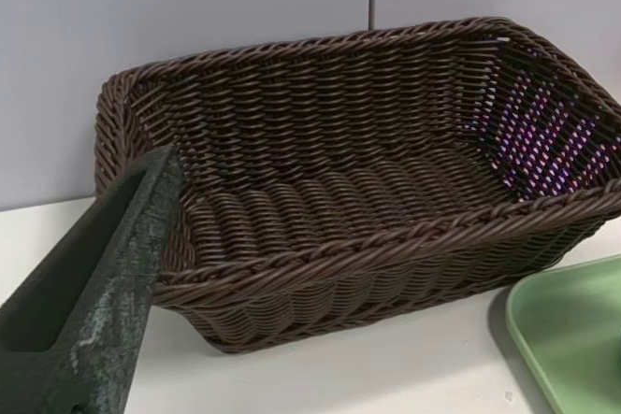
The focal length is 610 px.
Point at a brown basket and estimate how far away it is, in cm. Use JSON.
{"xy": [407, 156], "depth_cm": 46.9}
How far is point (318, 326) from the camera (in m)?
0.34
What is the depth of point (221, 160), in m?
0.43
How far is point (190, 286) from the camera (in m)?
0.26
